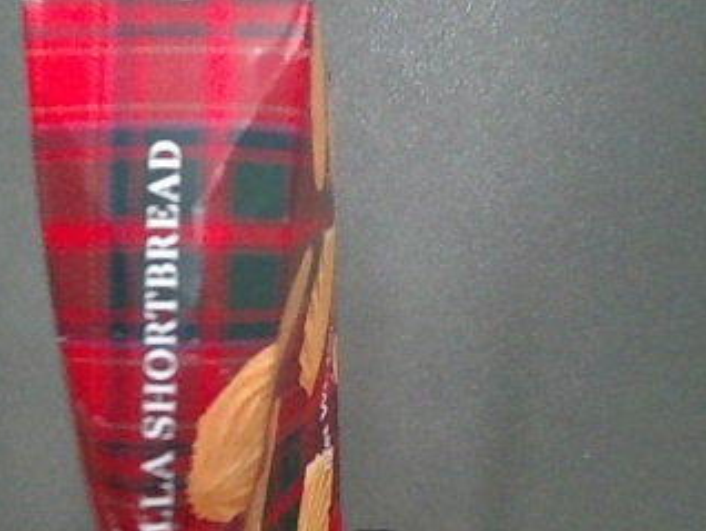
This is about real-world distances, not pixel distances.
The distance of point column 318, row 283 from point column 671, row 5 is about 13.6 cm.
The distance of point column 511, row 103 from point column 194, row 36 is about 12.8 cm.
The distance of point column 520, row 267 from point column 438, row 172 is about 3.2 cm.
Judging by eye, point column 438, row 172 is 22.1 cm from the camera.
